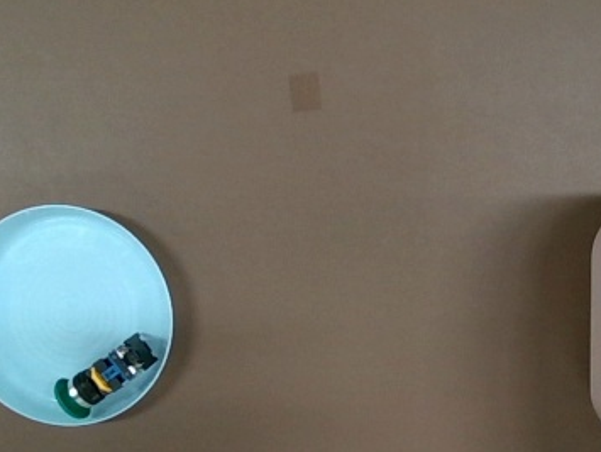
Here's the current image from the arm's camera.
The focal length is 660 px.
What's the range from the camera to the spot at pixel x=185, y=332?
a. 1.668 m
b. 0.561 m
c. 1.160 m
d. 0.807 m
b. 0.561 m
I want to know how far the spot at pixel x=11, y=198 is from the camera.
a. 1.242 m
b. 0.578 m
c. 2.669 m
b. 0.578 m
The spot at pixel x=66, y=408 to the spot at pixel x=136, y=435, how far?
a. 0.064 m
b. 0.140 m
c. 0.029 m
a. 0.064 m
